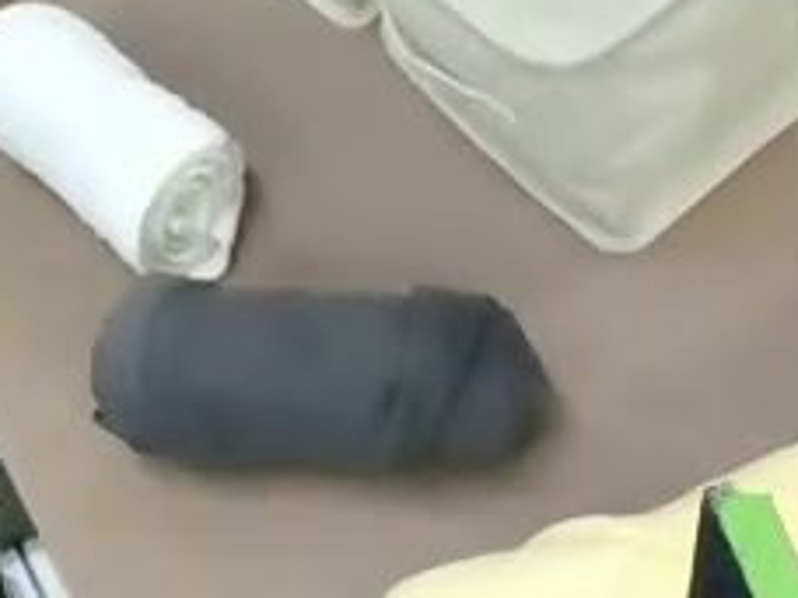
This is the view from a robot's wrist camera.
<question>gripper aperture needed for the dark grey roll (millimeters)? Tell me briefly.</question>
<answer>About 78 mm across.</answer>
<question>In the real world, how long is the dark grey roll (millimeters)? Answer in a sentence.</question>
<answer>It's about 207 mm long.</answer>
